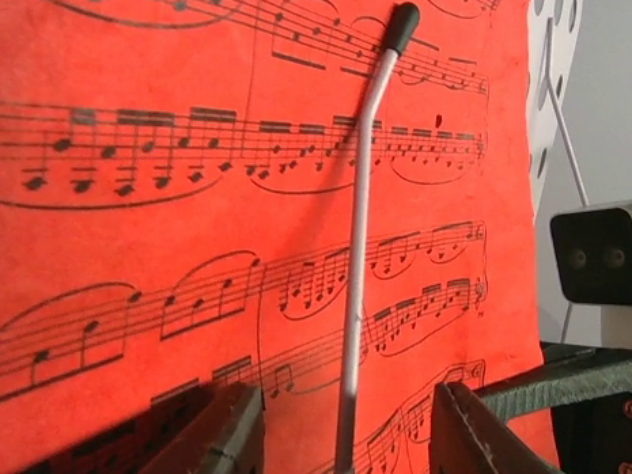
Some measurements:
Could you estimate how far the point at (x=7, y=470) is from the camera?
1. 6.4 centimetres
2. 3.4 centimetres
1.

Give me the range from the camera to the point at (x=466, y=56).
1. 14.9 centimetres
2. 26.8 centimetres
1.

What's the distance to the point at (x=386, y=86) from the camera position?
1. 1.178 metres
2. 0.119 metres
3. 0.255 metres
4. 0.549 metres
2.

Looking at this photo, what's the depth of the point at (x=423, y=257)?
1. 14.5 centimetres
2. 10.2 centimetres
1.

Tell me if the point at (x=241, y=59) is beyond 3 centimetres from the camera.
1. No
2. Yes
2.

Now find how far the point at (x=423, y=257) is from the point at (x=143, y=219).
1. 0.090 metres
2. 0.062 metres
1.

